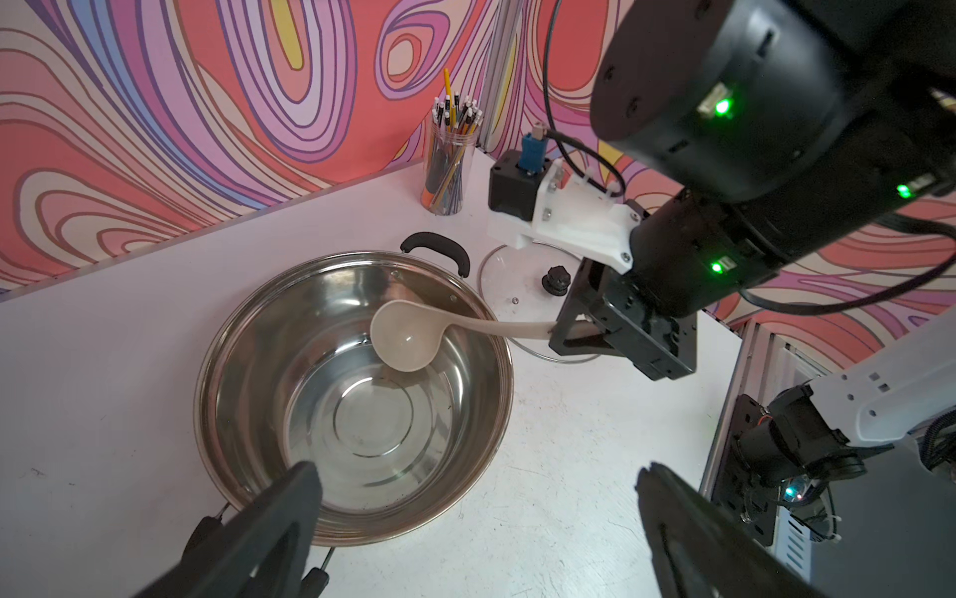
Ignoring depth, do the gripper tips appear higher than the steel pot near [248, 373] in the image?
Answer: No.
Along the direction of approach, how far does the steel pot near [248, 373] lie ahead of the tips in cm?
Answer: Roughly 17.6cm.
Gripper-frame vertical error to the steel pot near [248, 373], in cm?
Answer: Move 10.7cm down.
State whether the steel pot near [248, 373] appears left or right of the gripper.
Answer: Left, no doubt.
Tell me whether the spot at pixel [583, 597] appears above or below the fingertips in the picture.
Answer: In the picture, the spot at pixel [583, 597] is below the fingertips.
